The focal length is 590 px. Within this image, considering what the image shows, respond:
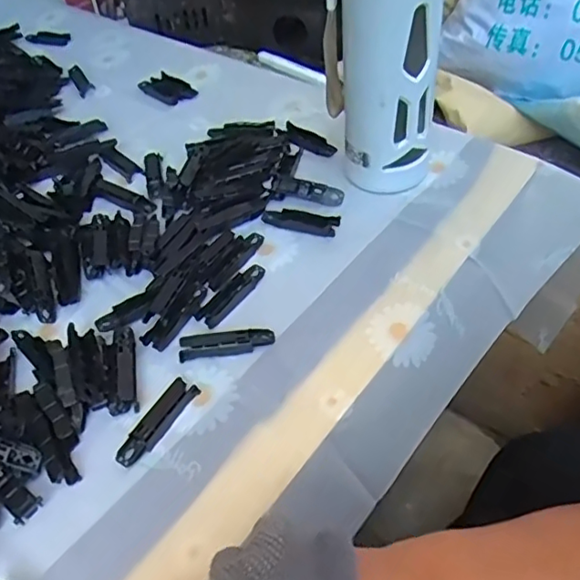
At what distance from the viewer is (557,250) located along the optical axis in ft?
1.56

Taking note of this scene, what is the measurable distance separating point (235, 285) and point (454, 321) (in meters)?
0.16

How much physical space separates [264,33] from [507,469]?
69.8cm

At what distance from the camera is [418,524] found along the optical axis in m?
0.85

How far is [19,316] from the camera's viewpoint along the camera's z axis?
1.469 ft

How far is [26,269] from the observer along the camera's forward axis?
0.45m

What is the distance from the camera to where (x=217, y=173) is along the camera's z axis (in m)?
0.52

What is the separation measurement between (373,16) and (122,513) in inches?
13.96

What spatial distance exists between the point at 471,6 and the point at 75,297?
55.2 centimetres

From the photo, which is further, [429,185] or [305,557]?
[429,185]

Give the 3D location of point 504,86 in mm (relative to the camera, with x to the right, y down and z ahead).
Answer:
(253, -240, 699)

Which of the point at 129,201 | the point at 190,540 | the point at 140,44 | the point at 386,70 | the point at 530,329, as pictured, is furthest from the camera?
the point at 140,44

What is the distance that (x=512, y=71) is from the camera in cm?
67.3

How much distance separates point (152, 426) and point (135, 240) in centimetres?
16.6

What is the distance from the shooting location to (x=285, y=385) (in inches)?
15.29

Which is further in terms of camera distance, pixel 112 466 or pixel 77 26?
pixel 77 26

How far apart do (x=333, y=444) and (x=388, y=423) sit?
43mm

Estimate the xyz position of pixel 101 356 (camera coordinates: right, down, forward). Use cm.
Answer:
(-13.0, 4.6, 41.0)

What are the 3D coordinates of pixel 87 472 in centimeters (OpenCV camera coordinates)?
(-12.4, 11.2, 36.3)

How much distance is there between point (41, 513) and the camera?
0.35 m

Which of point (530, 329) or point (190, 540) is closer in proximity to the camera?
point (190, 540)

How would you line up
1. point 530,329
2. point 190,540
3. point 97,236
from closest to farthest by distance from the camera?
point 190,540
point 97,236
point 530,329

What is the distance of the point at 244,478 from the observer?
1.153 ft
